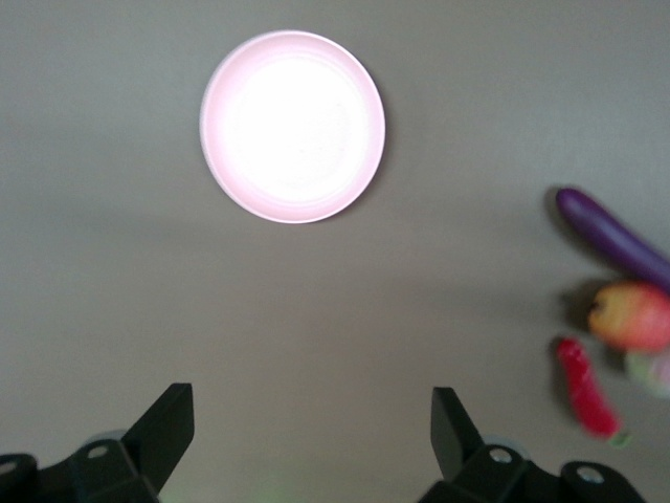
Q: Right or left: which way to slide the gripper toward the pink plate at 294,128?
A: Hmm, left.
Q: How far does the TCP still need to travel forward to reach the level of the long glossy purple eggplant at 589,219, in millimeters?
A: Roughly 265 millimeters.
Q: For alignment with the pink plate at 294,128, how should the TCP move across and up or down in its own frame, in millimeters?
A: Shift 39 millimeters to the left and 178 millimeters up.
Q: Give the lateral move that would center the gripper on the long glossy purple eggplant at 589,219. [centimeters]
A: 27 centimeters to the right or so.
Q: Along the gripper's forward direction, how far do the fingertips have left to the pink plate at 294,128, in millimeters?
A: About 304 millimeters, forward only.
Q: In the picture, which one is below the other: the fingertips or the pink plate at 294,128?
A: The fingertips appear below the pink plate at 294,128 in the picture.
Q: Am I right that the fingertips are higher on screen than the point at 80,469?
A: Yes.
